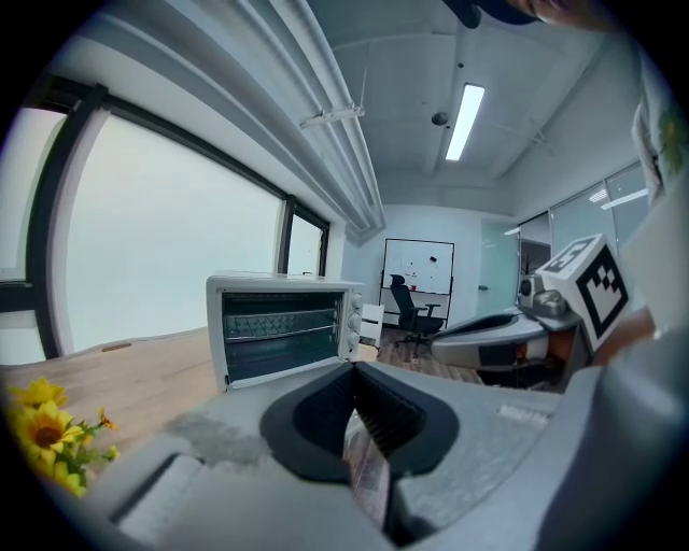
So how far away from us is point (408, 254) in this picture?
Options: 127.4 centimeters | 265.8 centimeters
265.8 centimeters
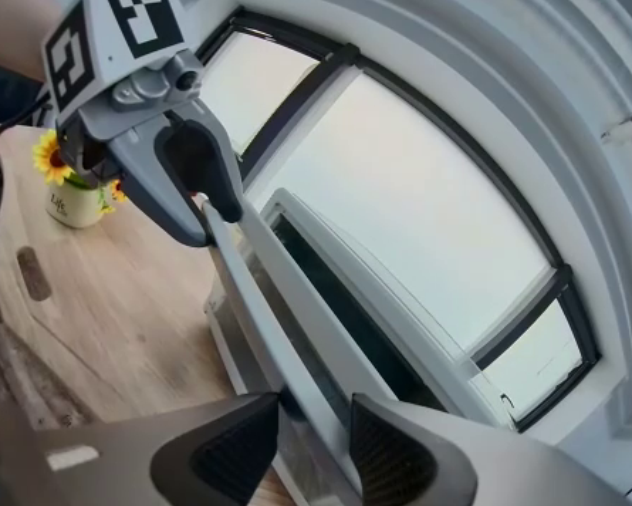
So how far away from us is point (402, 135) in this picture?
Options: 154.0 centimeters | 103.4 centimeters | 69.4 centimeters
103.4 centimeters
